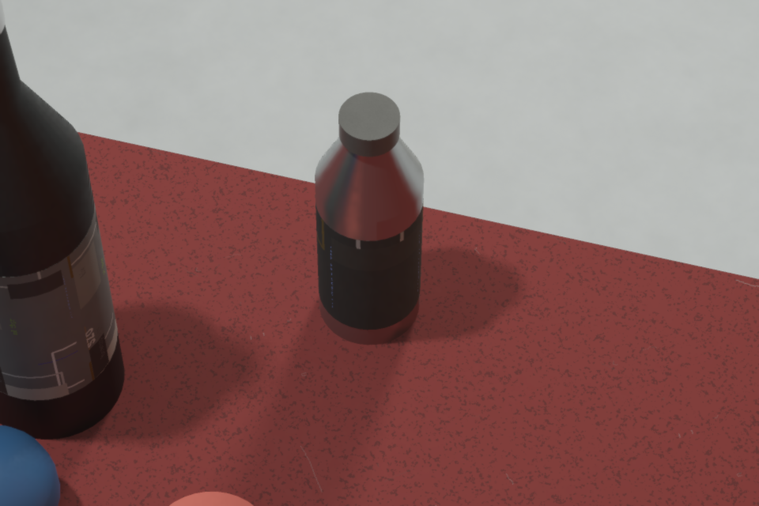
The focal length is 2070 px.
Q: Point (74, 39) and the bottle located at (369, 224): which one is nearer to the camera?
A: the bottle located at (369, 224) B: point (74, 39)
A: A: the bottle located at (369, 224)
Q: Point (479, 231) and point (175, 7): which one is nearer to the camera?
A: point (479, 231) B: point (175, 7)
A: A: point (479, 231)
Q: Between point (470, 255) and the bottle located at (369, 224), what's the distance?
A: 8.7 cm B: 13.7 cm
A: B: 13.7 cm
